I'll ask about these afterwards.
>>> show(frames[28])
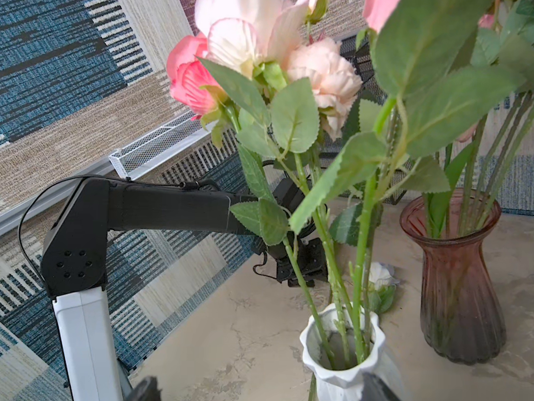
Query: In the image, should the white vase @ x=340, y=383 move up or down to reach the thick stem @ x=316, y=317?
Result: up
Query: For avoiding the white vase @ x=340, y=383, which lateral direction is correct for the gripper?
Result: left
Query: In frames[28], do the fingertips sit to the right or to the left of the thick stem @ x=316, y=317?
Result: left
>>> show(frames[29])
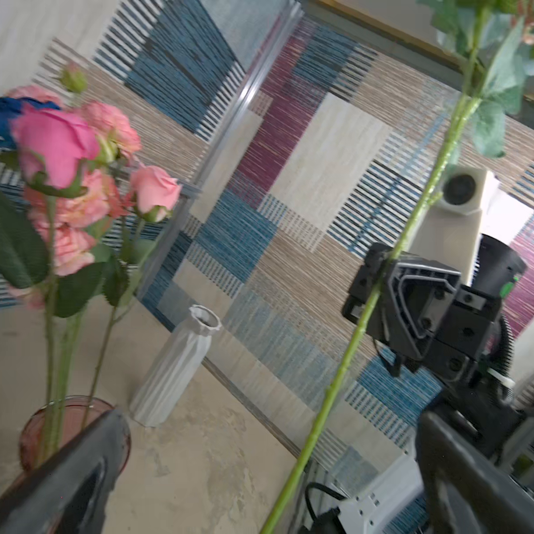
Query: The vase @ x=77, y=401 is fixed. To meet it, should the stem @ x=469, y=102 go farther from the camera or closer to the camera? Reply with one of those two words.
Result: farther
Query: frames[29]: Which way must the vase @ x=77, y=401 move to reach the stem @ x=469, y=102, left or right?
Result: right
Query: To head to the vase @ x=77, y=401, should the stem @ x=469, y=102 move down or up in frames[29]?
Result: down
